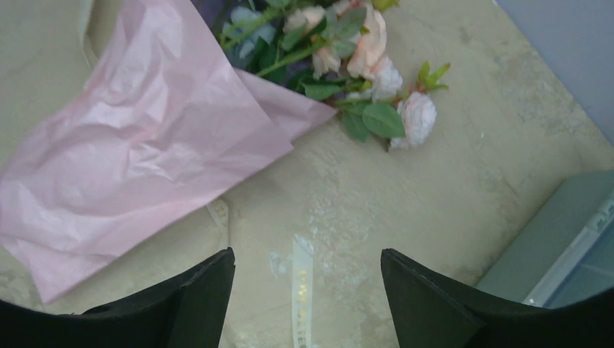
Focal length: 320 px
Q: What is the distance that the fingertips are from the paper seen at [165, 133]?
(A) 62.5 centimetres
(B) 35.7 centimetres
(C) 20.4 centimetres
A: C
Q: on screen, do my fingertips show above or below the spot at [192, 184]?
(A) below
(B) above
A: A
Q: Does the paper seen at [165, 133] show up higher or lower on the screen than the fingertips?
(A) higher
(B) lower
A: A
